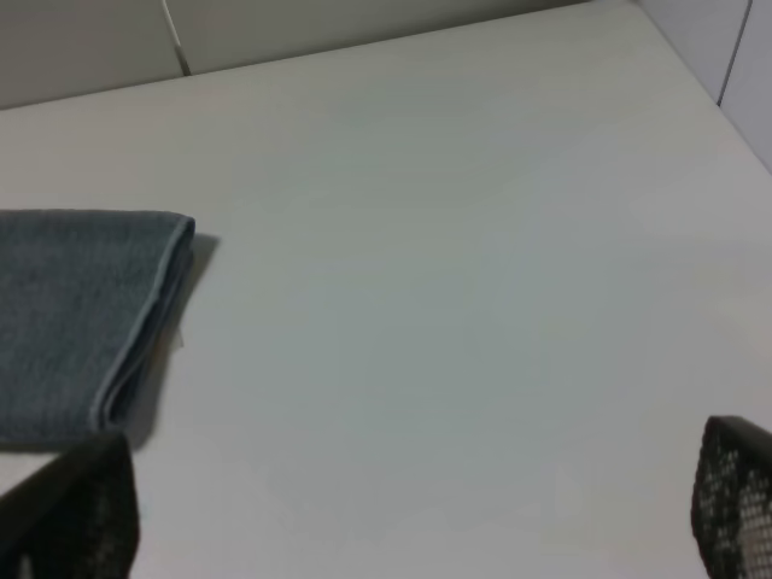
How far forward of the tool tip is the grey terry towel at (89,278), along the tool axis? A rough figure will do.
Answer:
about 36 centimeters
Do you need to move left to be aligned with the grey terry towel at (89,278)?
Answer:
yes
